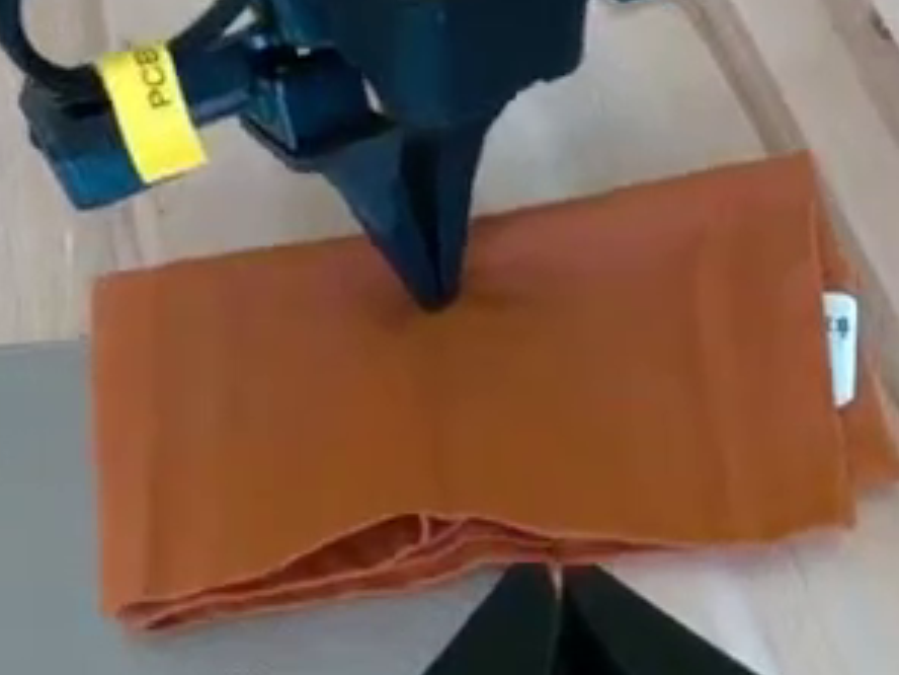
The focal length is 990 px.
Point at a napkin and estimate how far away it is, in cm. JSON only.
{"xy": [499, 427], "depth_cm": 29.7}
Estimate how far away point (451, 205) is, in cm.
29.0
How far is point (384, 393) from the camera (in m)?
0.303
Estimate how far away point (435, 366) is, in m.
0.306
